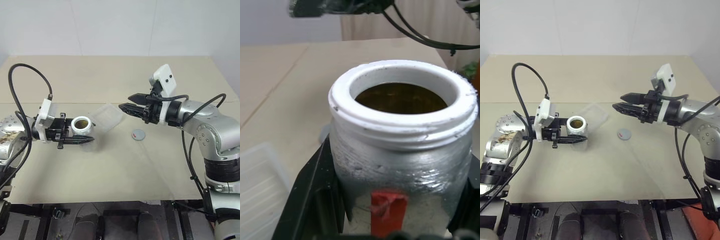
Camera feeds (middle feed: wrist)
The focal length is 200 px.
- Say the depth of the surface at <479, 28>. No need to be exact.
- About 264 mm
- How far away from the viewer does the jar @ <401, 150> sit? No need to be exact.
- About 52 mm
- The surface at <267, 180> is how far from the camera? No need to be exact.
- About 247 mm
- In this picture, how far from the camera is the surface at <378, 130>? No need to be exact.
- About 49 mm
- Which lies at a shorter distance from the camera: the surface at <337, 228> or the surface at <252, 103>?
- The surface at <337, 228>
